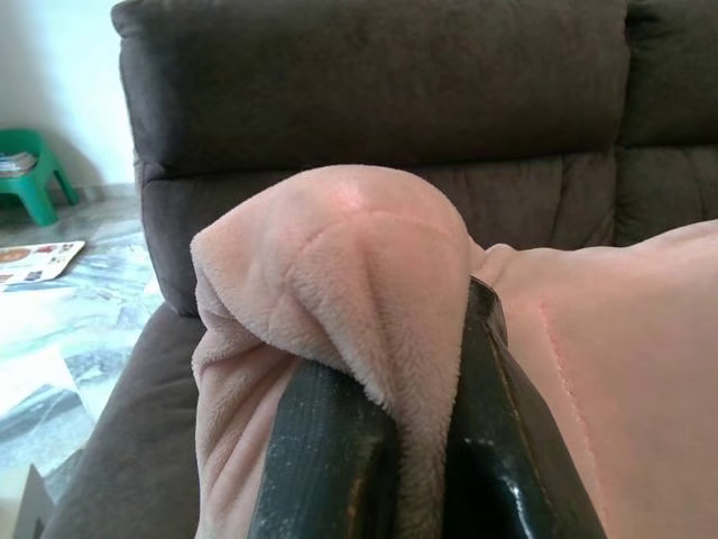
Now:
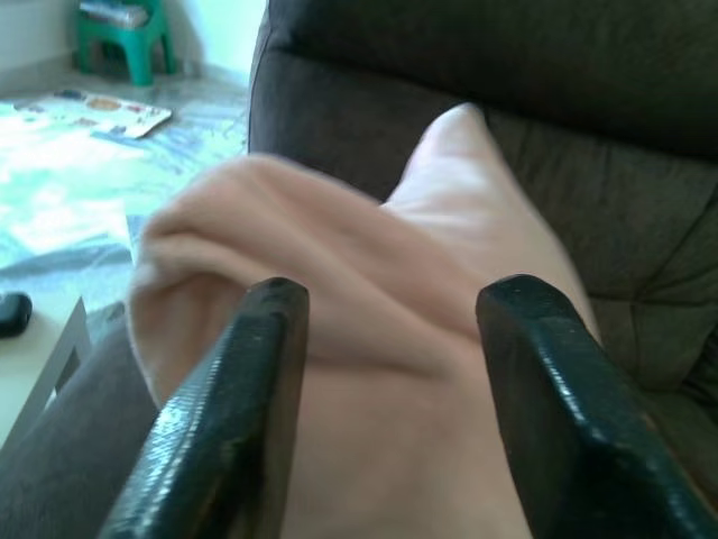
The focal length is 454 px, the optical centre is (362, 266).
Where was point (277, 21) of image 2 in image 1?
[147, 156]
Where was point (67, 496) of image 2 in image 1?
out of view
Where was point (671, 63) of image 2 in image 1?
[483, 95]
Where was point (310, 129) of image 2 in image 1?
hidden
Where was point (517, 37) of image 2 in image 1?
[353, 112]
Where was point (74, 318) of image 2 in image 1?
[30, 487]
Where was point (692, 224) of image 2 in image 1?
[555, 210]
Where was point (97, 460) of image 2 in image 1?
out of view
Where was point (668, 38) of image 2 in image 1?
[472, 78]
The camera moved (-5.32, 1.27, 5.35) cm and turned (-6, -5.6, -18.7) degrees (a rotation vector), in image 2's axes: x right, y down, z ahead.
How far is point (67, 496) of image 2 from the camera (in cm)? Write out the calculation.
Match in image 1: out of view, so can't triangulate
Estimated depth ≈ 26.3 cm
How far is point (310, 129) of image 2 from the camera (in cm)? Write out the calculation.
Match in image 1: hidden, so can't triangulate
Estimated depth ≈ 52.9 cm
